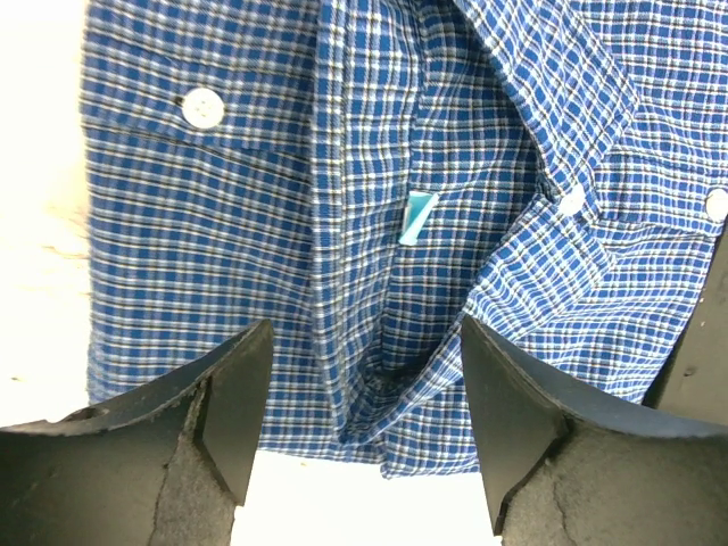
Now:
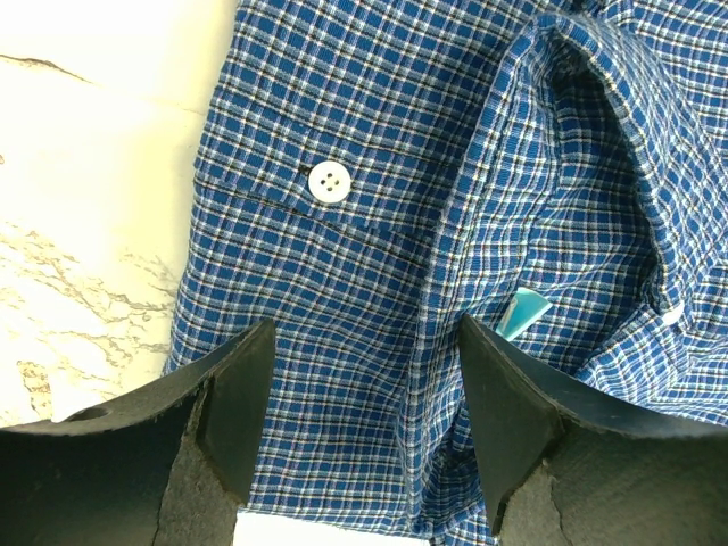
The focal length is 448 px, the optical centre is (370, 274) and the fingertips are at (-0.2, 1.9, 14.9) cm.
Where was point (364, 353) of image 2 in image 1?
[280, 281]
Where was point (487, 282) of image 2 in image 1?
[375, 186]
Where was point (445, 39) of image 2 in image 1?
out of view
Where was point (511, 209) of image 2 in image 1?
[380, 109]
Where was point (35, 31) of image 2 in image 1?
out of view
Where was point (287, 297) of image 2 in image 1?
[186, 227]
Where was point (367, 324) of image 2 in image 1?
[274, 249]
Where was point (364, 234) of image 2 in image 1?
[250, 158]
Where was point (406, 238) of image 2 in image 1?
[294, 159]
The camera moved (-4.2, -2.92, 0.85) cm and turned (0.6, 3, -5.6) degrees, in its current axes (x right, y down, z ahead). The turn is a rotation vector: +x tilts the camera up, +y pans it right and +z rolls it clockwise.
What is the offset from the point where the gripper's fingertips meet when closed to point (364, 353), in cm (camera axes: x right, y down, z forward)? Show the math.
Same point in image 1: (280, 281)
Lens distortion: small
Without the rotation = (280, 281) rotated by (-0.6, -3, 5.6) degrees = (255, 276)
Disparity in x = 255 - 364 = -109 px
Pixels from centre = 255 - 370 = -115 px
Depth = (focal length * move right - pixels from centre * move ahead) / disparity = (448 * (-4.2) - (-115) * 0.85) / (-109) = (-1881.6 - (-97.75)) / (-109) = -1783.85 / (-109) = 16.4 cm
Right of the camera = (x - centre x) * depth / focal length = (364 - 370) * 16.4 / 448 = -0.2 cm
Down from the camera = (y - centre y) * depth / focal length = (353 - 274) * 16.4 / 448 = 2.9 cm
Offset = (right, down, depth) - fingertips = (-0.2, 2.9, 16.4) - (-0.2, 1.9, 14.9) = (0.0, 1.0, 1.5) cm
Between the fingers? maybe
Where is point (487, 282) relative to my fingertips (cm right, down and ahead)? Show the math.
Same point in image 1: (375, 186)
Lens distortion: small
Without the rotation = (375, 186) rotated by (-0.6, -3, 5.6) degrees = (360, 191)
Disparity in x = 360 - 487 = -127 px
Pixels from centre = 360 - 370 = -10 px
Depth = (focal length * move right - pixels from centre * move ahead) / disparity = (448 * (-4.2) - (-10) * 0.85) / (-127) = (-1881.6 - (-8.5)) / (-127) = -1873.1 / (-127) = 14.7 cm
Right of the camera = (x - centre x) * depth / focal length = (487 - 370) * 14.7 / 448 = 3.8 cm
Down from the camera = (y - centre y) * depth / focal length = (282 - 274) * 14.7 / 448 = 0.3 cm
Offset = (right, down, depth) - fingertips = (3.8, 0.3, 14.7) - (-0.2, 1.9, 14.9) = (4.0, -1.6, -0.2) cm
Between the fingers? maybe
